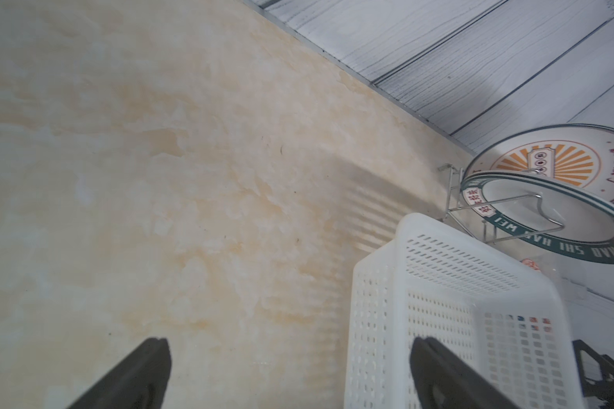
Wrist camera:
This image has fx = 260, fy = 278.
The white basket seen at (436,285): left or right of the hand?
I'm going with right.
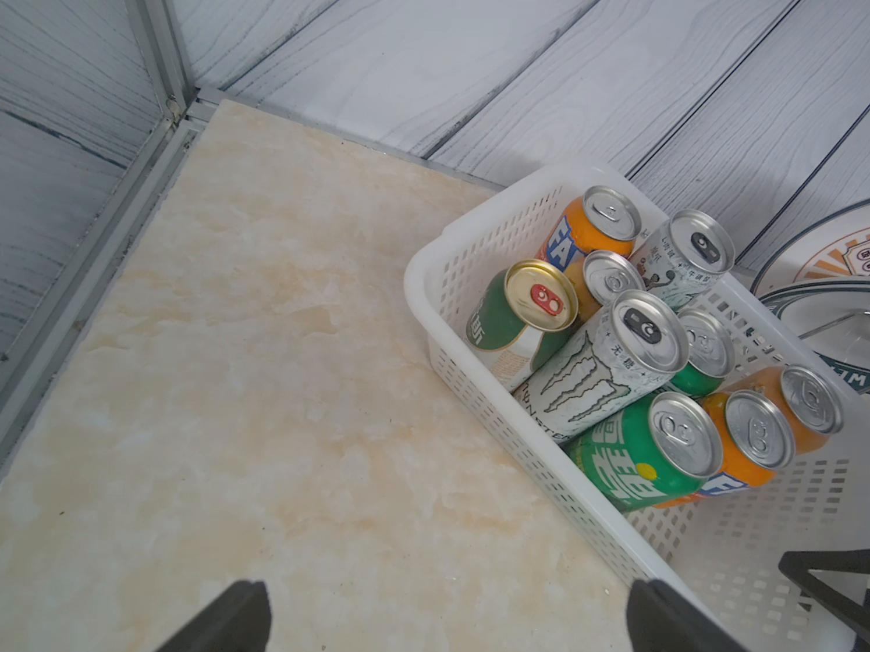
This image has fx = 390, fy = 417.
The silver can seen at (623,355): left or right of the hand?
I'm going with right.
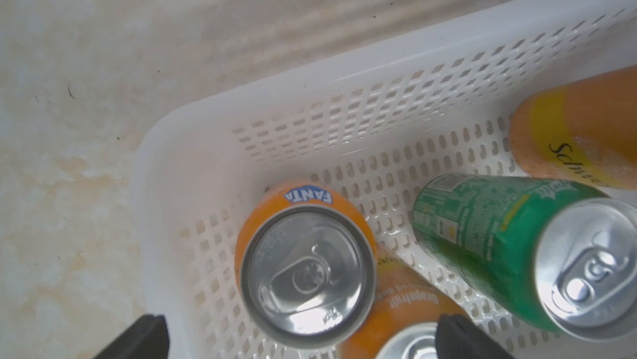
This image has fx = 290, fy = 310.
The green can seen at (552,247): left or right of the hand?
I'm going with right.
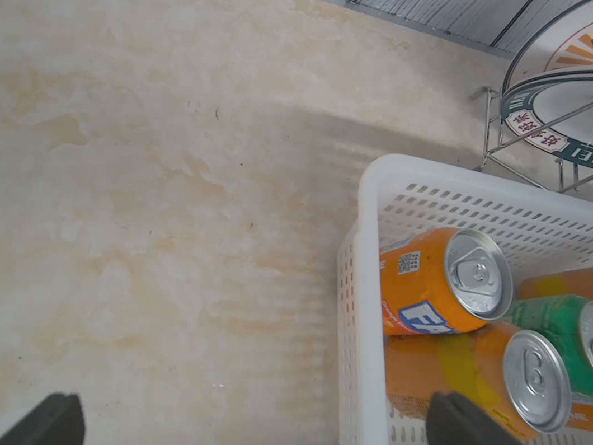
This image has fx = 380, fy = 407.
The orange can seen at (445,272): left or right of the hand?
I'm going with right.
